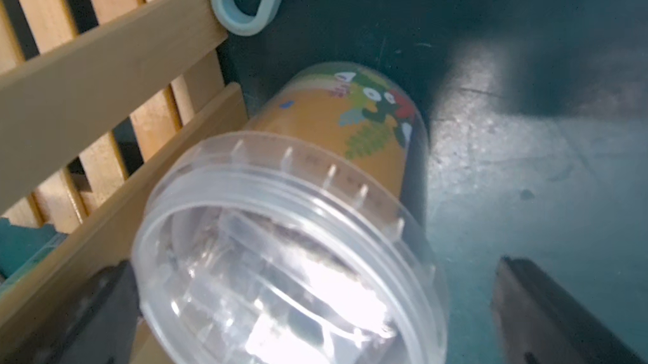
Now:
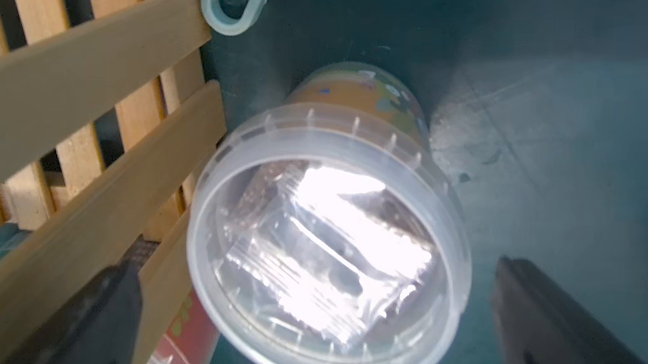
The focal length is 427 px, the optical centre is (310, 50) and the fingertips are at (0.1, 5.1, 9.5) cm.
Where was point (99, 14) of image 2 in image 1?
[102, 20]
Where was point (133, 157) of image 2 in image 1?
[152, 168]
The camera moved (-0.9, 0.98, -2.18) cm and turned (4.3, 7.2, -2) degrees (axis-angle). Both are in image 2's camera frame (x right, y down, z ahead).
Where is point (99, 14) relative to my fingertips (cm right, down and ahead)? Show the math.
Match in image 1: (102, 20)
Lens distortion: small
Corrected for the turn = (102, 20) rotated by (-4.3, -7.2, 2) degrees = (32, 42)
Shift in x = 32 − 99 = -67 px
Pixels from centre = 32 − 310 = -278 px
Depth = (focal length × move right − pixels from centre × move ahead) / shift = (427 × (-0.9) − (-278) × (-2.18)) / (-67) = (-384.3 − 606.04) / (-67) = -990.34 / (-67) = 14.8 cm
Right of the camera = (x − centre x) × depth / focal length = (99 − 310) × 14.8 / 427 = -7.3 cm
Down from the camera = (y − centre y) × depth / focal length = (14 − 50) × 14.8 / 427 = -1.2 cm
From the fingertips = (right, down, depth) − fingertips = (-7.3, -1.2, 14.8) − (0.1, 5.1, 9.5) = (-7.4, -6.3, 5.3) cm
Between the fingers? no
